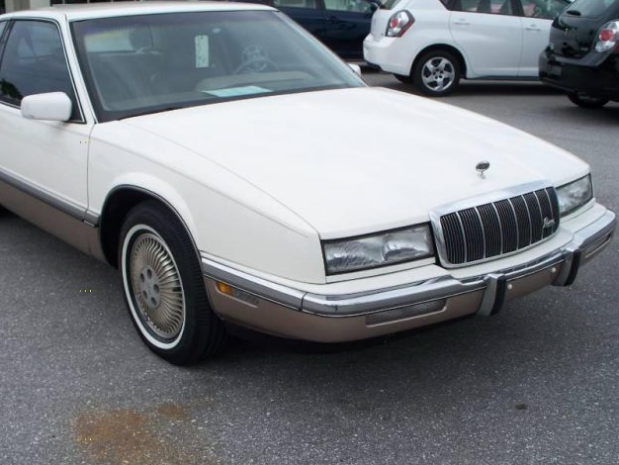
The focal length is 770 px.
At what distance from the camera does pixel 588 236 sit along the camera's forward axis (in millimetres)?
3501

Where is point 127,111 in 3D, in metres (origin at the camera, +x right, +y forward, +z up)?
(-0.91, 3.83, 0.60)

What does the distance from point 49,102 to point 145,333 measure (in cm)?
124

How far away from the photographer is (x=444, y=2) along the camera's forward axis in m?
11.7

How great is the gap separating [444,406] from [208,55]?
7.45 ft

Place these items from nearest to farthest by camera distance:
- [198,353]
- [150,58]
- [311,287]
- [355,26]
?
1. [311,287]
2. [198,353]
3. [150,58]
4. [355,26]

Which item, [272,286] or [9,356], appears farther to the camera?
[9,356]

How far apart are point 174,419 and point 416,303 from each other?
42.6 inches

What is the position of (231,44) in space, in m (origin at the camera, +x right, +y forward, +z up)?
(-0.44, 4.38, 1.06)

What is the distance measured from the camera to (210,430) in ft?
9.94

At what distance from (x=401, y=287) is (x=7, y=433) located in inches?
64.5

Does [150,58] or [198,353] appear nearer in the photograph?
[198,353]

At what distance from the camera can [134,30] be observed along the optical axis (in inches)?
164

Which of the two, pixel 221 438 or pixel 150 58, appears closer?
pixel 221 438

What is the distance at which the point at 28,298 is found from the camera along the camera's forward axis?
14.3 ft

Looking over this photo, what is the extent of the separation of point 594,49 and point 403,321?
292 inches

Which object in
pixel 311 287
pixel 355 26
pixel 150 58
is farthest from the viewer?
pixel 355 26

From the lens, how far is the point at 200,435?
2.99 m

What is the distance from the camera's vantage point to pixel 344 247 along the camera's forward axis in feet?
9.37

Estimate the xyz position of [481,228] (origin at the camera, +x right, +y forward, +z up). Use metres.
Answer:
(0.67, 3.07, 0.02)

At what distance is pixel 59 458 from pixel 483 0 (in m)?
10.4

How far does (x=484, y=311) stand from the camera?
3.08 m

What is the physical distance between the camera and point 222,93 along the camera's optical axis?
13.5 feet
